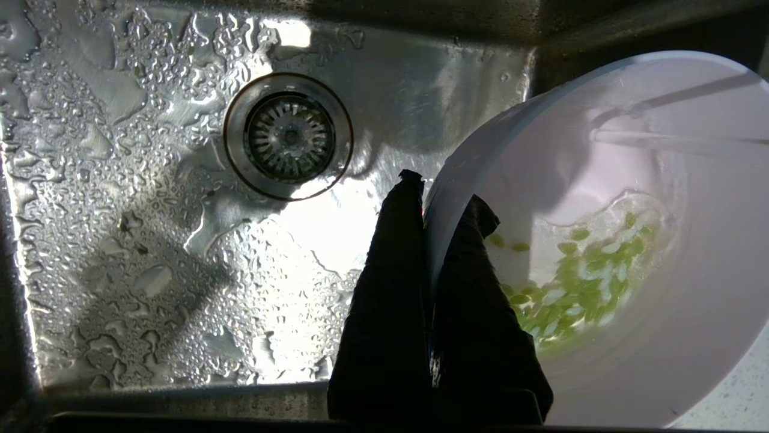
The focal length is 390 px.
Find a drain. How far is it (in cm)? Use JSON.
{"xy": [286, 122], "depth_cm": 35.2}
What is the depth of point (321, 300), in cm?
40.5
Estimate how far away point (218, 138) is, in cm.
34.4
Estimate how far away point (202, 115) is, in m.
0.336
